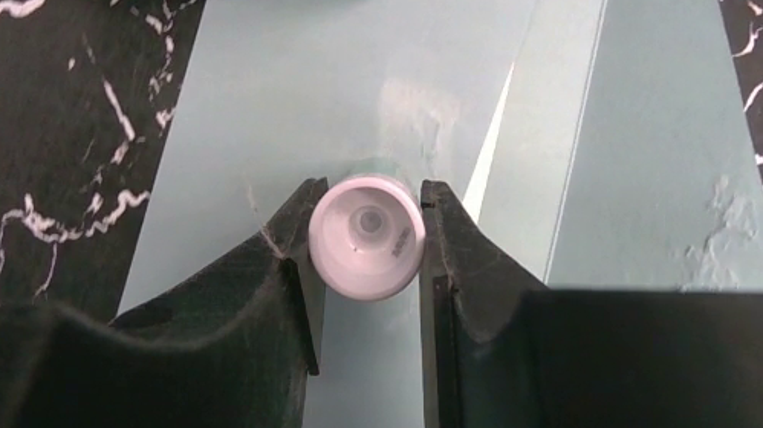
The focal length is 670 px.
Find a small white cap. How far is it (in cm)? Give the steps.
Location: (366, 222)
Opposite edges: (366, 175), (366, 300)
Size in the image = 300 − 175 = 125 px
Real size ≈ 2.3 cm
Distance = focal length × real size / size in the image = 670 × 2.3 / 125 = 12.3 cm
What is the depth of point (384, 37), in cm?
18.6
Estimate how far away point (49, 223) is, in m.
0.176
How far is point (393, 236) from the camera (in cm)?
12.5
